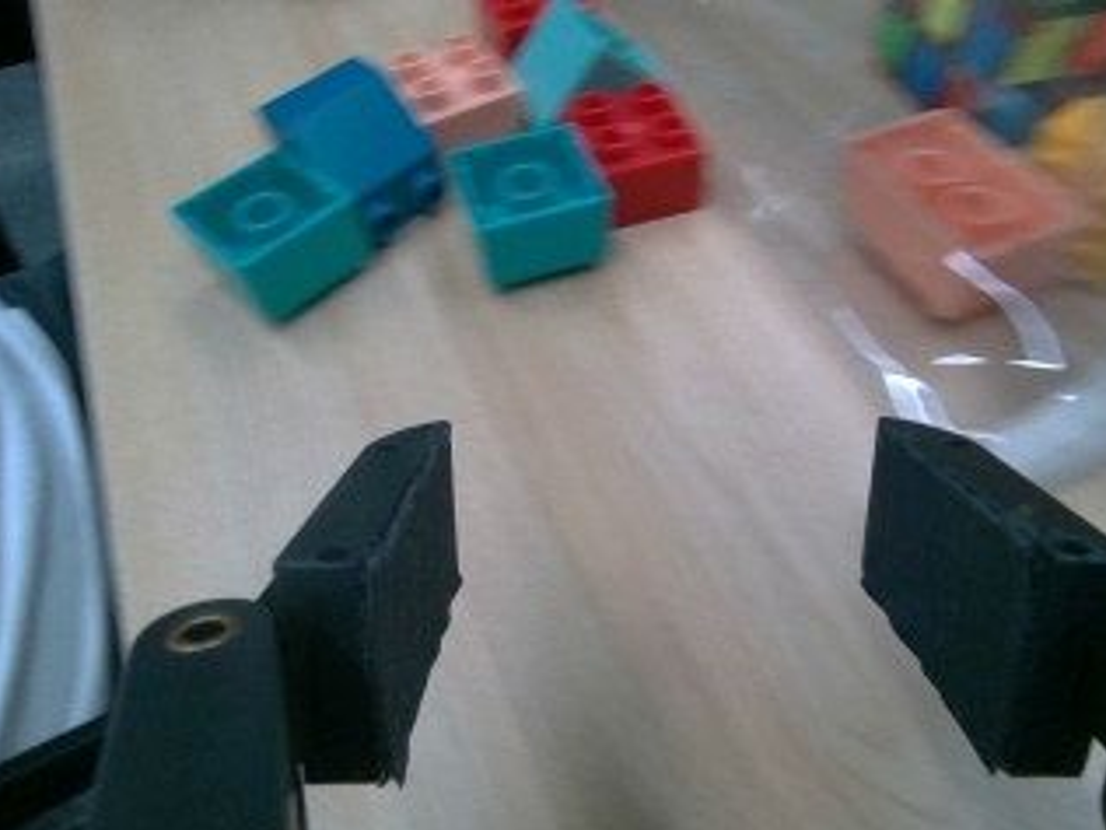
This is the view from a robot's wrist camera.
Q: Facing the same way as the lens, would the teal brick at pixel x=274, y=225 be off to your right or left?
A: left
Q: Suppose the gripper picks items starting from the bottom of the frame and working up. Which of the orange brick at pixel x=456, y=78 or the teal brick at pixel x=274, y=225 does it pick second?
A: the orange brick
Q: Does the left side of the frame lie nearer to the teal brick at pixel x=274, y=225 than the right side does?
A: yes
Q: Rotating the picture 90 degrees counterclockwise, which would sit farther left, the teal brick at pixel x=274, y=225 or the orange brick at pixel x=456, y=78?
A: the orange brick
